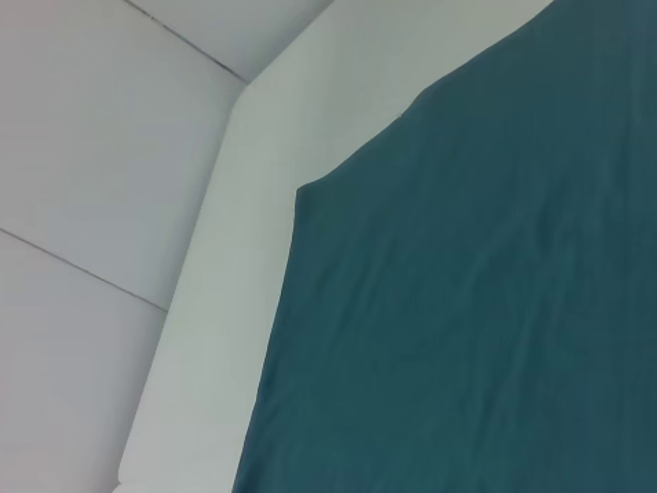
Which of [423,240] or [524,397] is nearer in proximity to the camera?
[524,397]

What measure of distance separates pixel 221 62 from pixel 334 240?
567mm

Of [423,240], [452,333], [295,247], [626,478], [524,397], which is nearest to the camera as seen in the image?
[626,478]

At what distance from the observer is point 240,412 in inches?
28.65

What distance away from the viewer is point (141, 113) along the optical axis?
1.123 meters

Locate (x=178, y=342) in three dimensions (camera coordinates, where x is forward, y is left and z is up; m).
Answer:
(0.949, 0.171, -0.109)

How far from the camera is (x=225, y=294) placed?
0.901m

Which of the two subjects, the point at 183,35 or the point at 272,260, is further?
the point at 183,35

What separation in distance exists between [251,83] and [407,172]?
592 millimetres

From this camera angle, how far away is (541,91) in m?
0.585

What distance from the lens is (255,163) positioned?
3.395 feet

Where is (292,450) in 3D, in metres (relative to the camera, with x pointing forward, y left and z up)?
(0.621, 0.027, -0.153)

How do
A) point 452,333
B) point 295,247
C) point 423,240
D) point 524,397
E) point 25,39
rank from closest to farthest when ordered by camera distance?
point 524,397
point 452,333
point 423,240
point 295,247
point 25,39

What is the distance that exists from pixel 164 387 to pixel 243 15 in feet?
1.709

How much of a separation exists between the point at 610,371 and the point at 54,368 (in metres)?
0.695

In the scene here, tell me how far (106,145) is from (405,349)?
2.108ft

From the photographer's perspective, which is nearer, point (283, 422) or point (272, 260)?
point (283, 422)

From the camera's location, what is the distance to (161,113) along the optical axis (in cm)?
114.4

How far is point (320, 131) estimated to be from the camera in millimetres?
904

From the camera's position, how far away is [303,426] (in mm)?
625

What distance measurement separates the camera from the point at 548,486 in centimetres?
40.6

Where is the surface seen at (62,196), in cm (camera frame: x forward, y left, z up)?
(101.6, 32.2, 6.1)

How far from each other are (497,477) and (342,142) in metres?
0.465
